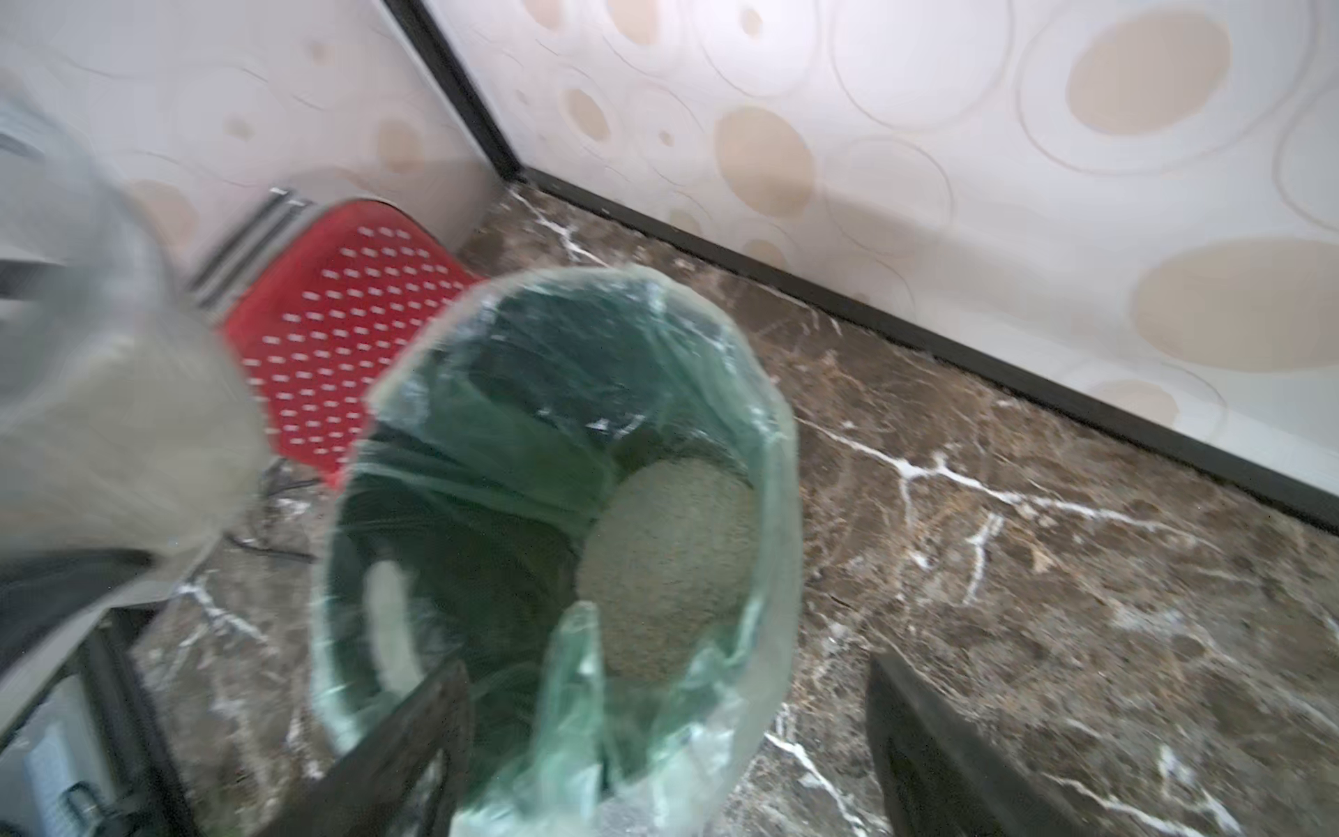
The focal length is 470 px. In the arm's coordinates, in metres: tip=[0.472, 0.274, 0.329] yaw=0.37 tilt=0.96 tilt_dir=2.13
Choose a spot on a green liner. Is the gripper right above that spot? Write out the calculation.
Green liner: pixel (780, 450)
Spot straight below the gripper: (713, 680)
Error right in the image: about 0.025 m
Error up in the image: about 0.065 m
Image right, in the arm's axes = (cos(yaw), sin(yaw)) = (cos(0.37), sin(0.37)) = (0.932, 0.362)
Image up, in the arm's axes = (-sin(yaw), cos(yaw)) = (-0.362, 0.932)
Move = error right * image right + error up * image up = 0.025 * (0.932, 0.362) + 0.065 * (-0.362, 0.932) = (0.000, 0.070) m
New position = tip + move = (0.472, 0.274) + (0.000, 0.070) = (0.472, 0.344) m
Length of the move = sqrt(0.000^2 + 0.070^2) = 0.070 m
Lined up (within 0.02 m)? 0.070 >= 0.02, so no
